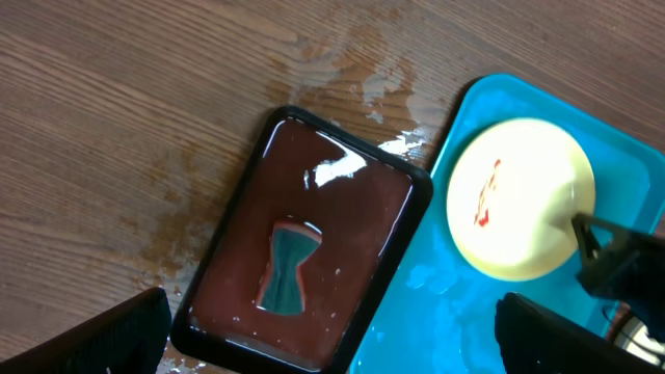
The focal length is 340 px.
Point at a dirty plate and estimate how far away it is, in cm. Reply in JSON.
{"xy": [520, 197], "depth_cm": 40.6}
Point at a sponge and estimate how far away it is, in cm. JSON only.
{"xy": [286, 264], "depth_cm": 37.2}
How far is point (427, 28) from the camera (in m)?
0.374
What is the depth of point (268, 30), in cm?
35.0
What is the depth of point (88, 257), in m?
0.345
